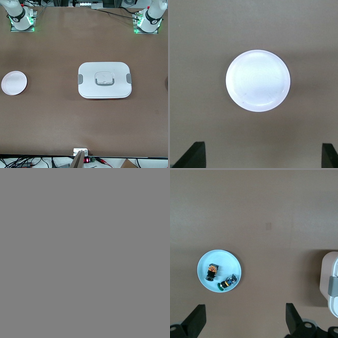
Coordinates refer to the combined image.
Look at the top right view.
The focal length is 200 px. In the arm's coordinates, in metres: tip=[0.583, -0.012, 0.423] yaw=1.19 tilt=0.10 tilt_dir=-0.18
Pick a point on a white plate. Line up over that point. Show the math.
White plate: pixel (258, 80)
Spot straight below the gripper: (270, 65)
Error right in the image ~ -0.036 m
Error up in the image ~ -0.046 m
Image right, in the arm's axes = (cos(yaw), sin(yaw)) = (cos(1.19), sin(1.19)) = (0.372, 0.928)
Image up, in the arm's axes = (-sin(yaw), cos(yaw)) = (-0.928, 0.372)
Move = error right * image right + error up * image up = -0.036 * (0.372, 0.928) + (-0.046) * (-0.928, 0.372) = (0.029, -0.051) m
New position = tip + move = (0.583, -0.012) + (0.029, -0.051) = (0.612, -0.063) m
Distance to move = sqrt(0.029**2 + (-0.051)**2) = 0.059 m
Lined up to begin with (within 0.02 m)? 0.059 >= 0.02, so no
